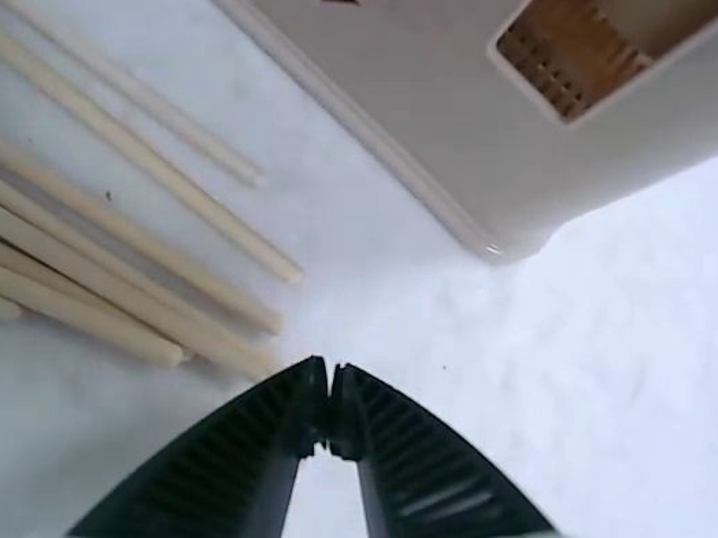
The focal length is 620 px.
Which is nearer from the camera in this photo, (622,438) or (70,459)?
(70,459)

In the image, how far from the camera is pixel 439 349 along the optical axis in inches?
7.55

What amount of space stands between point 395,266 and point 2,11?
0.13m

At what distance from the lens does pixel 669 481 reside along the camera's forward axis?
0.697 feet

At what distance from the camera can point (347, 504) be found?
0.566 feet

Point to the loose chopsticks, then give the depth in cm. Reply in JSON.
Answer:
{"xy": [93, 208], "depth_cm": 16.6}

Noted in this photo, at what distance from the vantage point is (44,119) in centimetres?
16.5

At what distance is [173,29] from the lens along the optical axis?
0.597 ft

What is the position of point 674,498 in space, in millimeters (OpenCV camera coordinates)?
(108, 79, 212)

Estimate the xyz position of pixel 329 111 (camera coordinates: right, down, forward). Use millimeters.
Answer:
(-9, -50, 195)

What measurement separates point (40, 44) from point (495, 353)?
6.39 inches

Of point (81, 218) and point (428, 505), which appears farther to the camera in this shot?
point (81, 218)

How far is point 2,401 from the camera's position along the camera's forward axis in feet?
0.50

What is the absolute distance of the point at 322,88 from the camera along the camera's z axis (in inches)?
7.70

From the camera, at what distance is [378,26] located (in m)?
0.16

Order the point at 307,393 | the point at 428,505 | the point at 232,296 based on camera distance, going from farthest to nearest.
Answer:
1. the point at 232,296
2. the point at 307,393
3. the point at 428,505

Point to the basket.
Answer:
(455, 82)

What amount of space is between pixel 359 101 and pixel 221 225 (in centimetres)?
5.9

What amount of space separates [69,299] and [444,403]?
0.11 m
